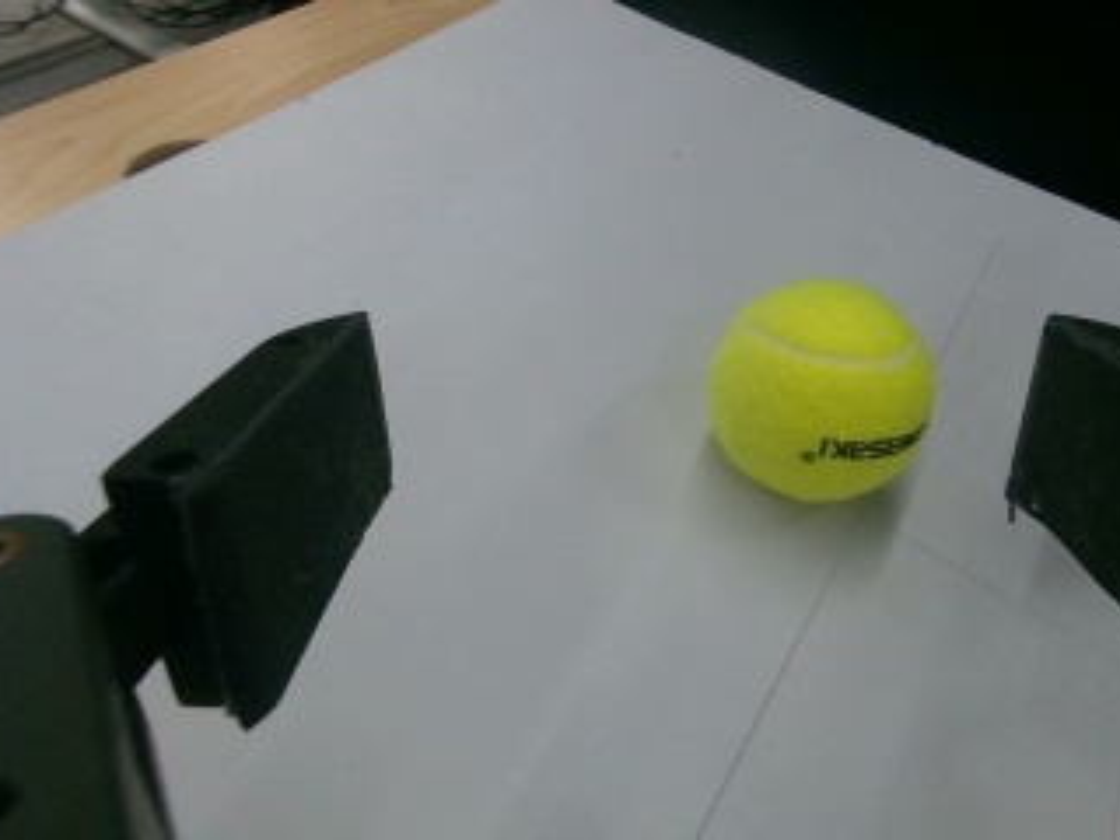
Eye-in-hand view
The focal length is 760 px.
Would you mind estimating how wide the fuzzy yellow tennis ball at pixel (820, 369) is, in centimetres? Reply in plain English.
The estimated width of the fuzzy yellow tennis ball at pixel (820, 369) is 6.2 centimetres.
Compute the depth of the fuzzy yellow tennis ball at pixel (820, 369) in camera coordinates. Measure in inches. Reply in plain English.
The camera sees the fuzzy yellow tennis ball at pixel (820, 369) at a depth of 8.0 inches.
